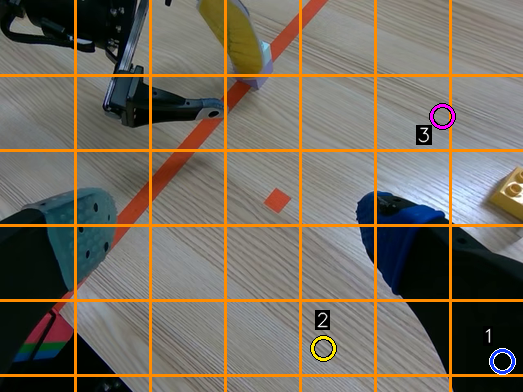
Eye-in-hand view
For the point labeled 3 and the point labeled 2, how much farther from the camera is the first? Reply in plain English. Just about 0.062 m.
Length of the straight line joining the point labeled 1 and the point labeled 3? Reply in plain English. Around 0.317 m.
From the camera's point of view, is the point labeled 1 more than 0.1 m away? No
